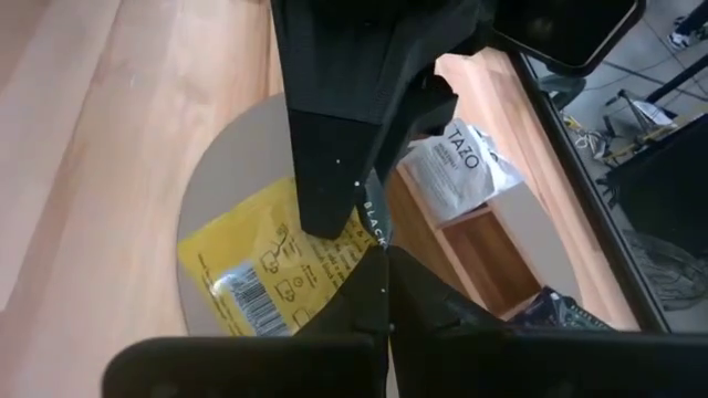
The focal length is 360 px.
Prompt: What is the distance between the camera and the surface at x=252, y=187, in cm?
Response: 28.3

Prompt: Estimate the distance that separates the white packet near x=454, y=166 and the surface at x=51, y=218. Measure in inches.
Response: 10.8

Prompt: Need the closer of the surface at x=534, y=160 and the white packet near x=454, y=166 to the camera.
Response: white packet near x=454, y=166

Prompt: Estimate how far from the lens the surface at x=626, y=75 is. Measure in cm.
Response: 313.5

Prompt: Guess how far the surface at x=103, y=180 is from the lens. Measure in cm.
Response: 24.2

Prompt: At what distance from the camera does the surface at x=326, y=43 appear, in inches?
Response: 4.0

